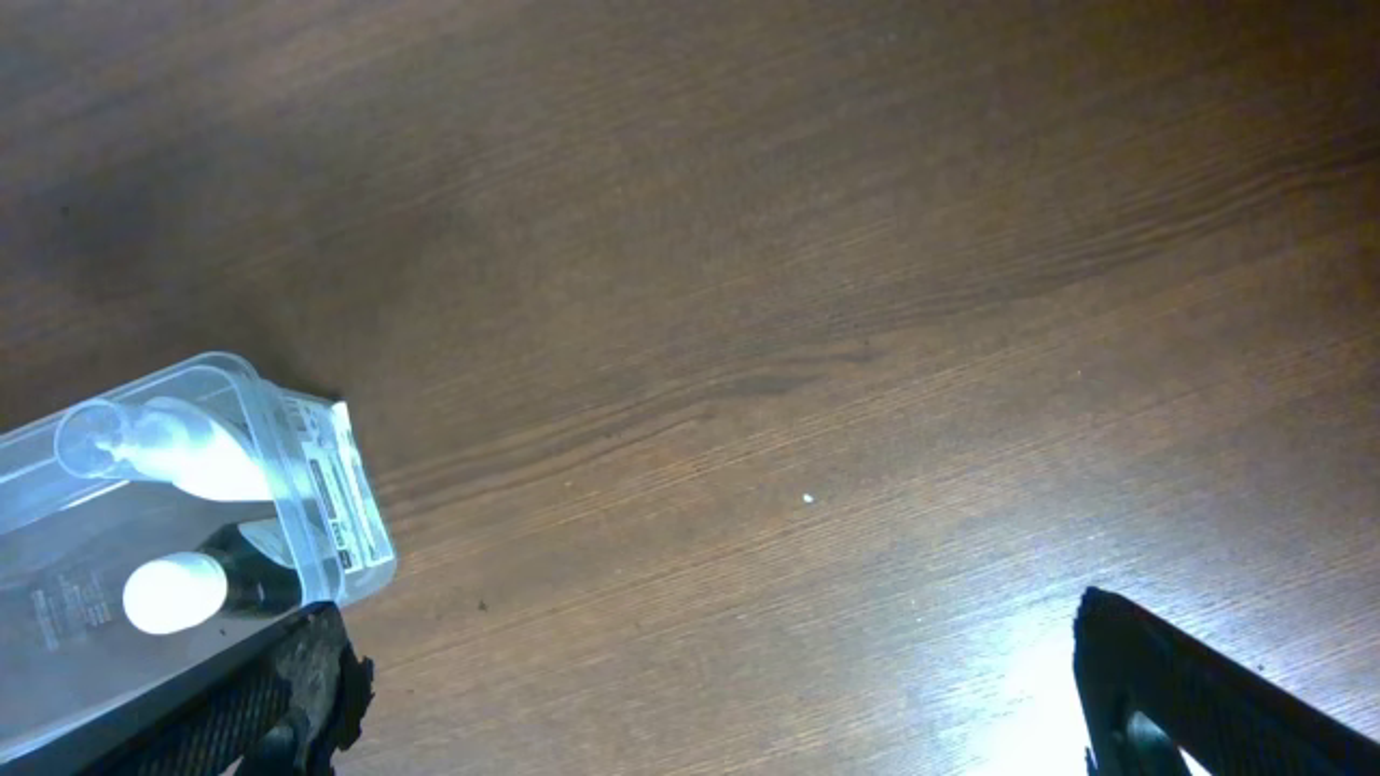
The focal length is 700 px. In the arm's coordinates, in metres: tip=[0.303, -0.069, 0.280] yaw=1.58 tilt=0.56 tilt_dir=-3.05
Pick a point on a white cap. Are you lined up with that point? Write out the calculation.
White cap: pixel (180, 585)
Where the gripper would land: (710, 515)
Gap right in the picture ~ -0.216 m
Gap up in the picture ~ -0.025 m
Picture right, in the arm's axes = (cos(yaw), sin(yaw)) = (cos(1.58), sin(1.58)) = (-0.009, 1.000)
Picture up, in the arm's axes = (-sin(yaw), cos(yaw)) = (-1.000, -0.009)
Move = gap right * picture right + gap up * picture up = -0.216 * (-0.009, 1.000) + (-0.025) * (-1.000, -0.009) = (0.027, -0.216) m
New position = tip + move = (0.303, -0.069) + (0.027, -0.216) = (0.330, -0.285) m
Distance to move = sqrt(0.027**2 + (-0.216)**2) = 0.218 m
Lined up (within 0.02 m)? 0.218 >= 0.02, so no
